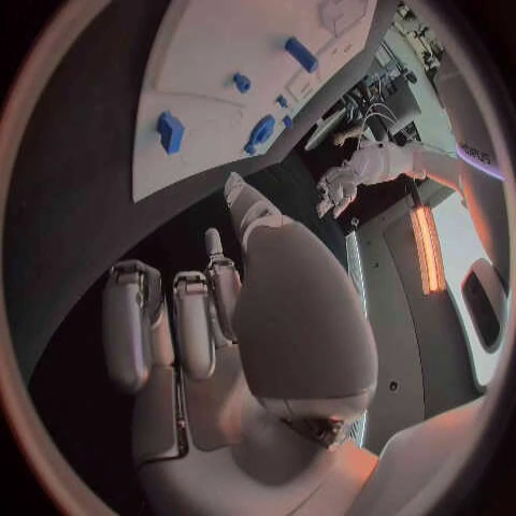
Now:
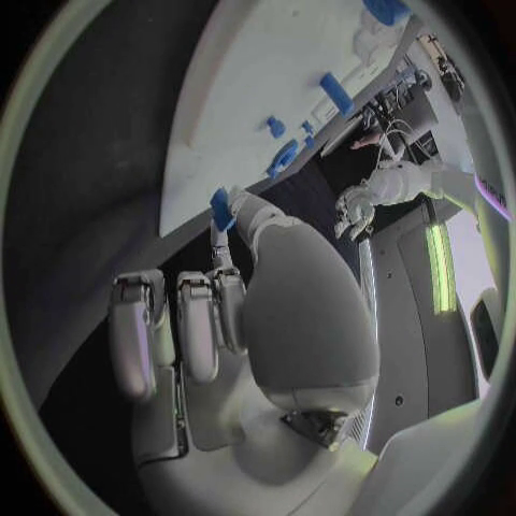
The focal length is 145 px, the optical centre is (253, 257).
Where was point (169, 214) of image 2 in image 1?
[142, 178]
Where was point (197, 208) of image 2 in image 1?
[172, 174]
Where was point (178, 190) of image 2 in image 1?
[151, 148]
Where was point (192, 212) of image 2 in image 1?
[167, 179]
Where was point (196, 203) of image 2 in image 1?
[170, 169]
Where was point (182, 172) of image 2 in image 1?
[154, 127]
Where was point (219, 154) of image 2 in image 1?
[191, 114]
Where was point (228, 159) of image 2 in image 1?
[200, 122]
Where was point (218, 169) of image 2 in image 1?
[191, 131]
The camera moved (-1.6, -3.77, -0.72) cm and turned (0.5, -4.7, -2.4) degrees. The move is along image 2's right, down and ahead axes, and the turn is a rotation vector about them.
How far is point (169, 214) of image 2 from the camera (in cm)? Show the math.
Match in image 1: (142, 178)
Lens distortion: too large to triangulate
Estimated depth ~ 13.7 cm
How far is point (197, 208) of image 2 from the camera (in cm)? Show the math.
Match in image 1: (172, 174)
Lens distortion: too large to triangulate
Estimated depth ~ 17.8 cm
